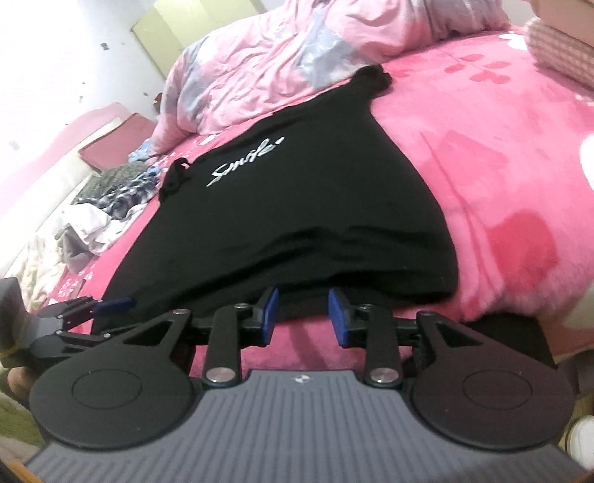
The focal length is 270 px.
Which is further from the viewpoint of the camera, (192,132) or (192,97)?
(192,132)

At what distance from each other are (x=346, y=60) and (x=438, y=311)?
1.890 ft

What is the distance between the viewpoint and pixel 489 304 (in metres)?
0.124

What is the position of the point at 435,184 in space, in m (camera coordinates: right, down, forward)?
(0.095, -0.031, 0.181)

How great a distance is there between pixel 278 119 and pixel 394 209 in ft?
1.282

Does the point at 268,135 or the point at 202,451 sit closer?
the point at 202,451

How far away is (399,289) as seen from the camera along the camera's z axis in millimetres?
147

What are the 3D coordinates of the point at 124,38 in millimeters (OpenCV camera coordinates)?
(-1576, -1685, 1648)

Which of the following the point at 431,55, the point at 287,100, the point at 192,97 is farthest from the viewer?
the point at 192,97

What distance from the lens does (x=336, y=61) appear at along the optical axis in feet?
1.779

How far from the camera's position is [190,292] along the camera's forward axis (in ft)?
0.783

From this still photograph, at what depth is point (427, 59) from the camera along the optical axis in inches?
17.12

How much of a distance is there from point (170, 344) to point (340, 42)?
2.106 feet

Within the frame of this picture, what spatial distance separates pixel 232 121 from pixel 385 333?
0.831 meters

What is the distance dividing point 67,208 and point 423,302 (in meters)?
0.900

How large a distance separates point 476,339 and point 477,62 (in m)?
0.465

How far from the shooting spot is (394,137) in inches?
10.29

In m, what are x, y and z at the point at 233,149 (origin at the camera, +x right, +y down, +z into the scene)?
(-0.144, -0.165, 0.557)

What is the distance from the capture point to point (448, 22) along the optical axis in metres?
0.431

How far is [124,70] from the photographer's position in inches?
65.20

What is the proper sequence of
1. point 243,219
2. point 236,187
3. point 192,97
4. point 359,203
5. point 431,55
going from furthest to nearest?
point 192,97 > point 431,55 > point 236,187 > point 243,219 > point 359,203

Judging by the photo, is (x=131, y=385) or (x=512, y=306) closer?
(x=131, y=385)

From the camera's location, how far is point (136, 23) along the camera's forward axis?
1.653 metres
